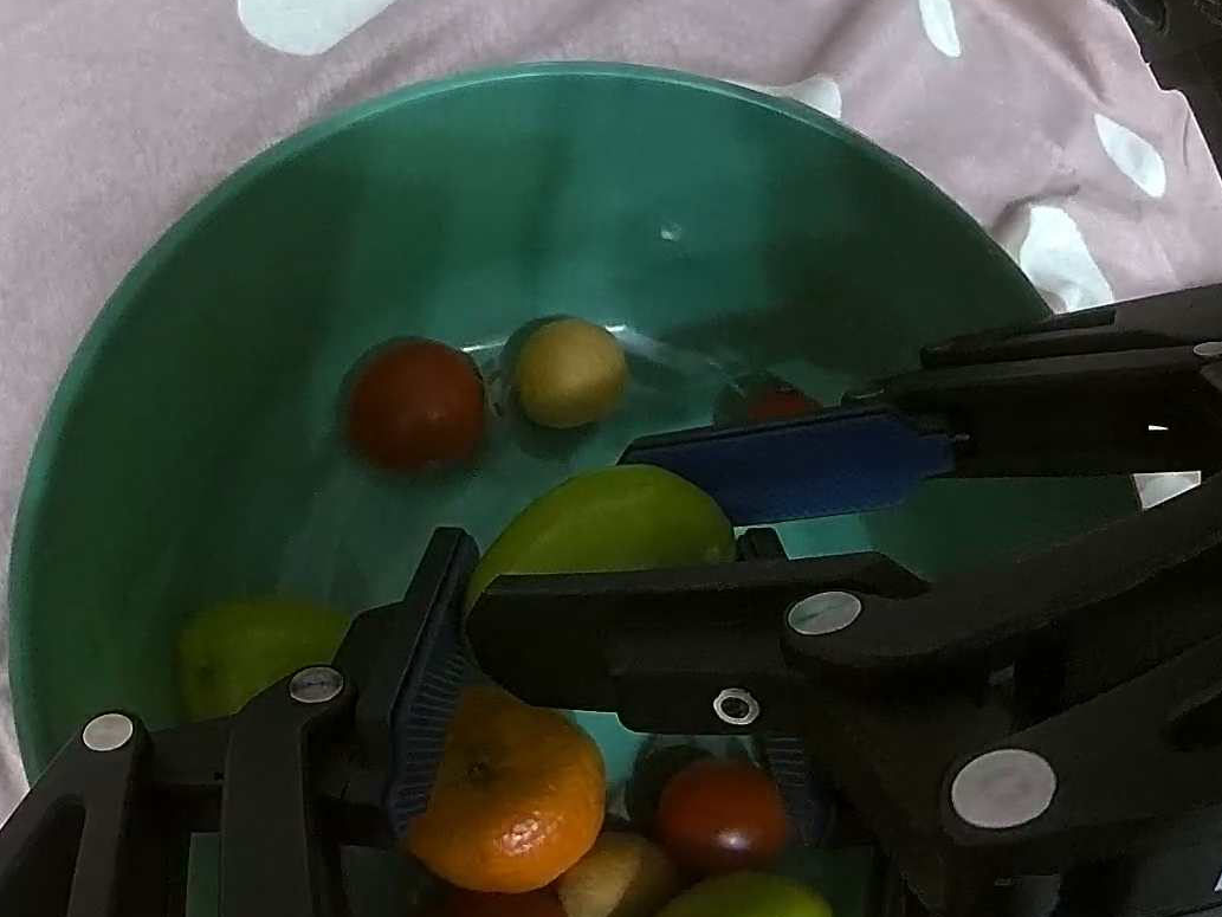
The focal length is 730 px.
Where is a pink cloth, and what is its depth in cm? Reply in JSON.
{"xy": [143, 25], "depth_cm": 20.6}
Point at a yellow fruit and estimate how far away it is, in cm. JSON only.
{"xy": [569, 374], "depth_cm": 16.8}
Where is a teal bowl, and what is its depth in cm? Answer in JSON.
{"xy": [498, 214], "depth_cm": 15.4}
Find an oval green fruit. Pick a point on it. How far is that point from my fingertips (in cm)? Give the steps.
Where the fingertips would meet: pixel (608, 547), depth ~ 13.1 cm
Oval green fruit: pixel (605, 528), depth ~ 10.0 cm
Forward = object depth - fingertip depth = 10.0 - 13.1 = -3.1 cm
Right of the fingertips ~ 0.0 cm
Down from the fingertips ~ -1.1 cm
Total distance = sqrt(forward**2 + right**2 + down**2) = sqrt((-3.1)**2 + 0.0**2 + (-1.1)**2) = 3.3 cm
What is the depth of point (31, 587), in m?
0.074
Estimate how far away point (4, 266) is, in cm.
16.1
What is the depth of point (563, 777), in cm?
11.7
